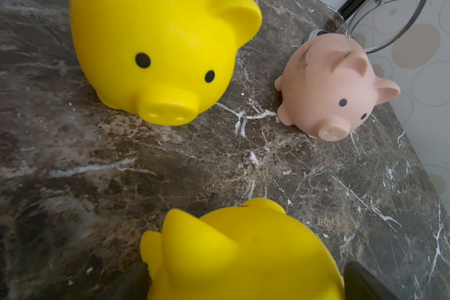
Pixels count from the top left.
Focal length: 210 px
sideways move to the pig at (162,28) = Left: 40 millimetres
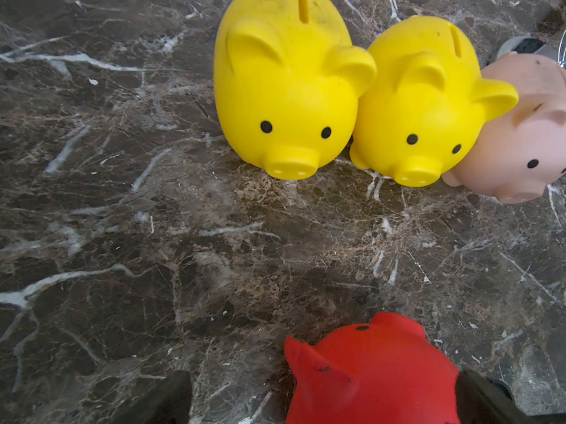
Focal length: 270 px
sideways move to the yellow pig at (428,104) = Right: 69 millimetres
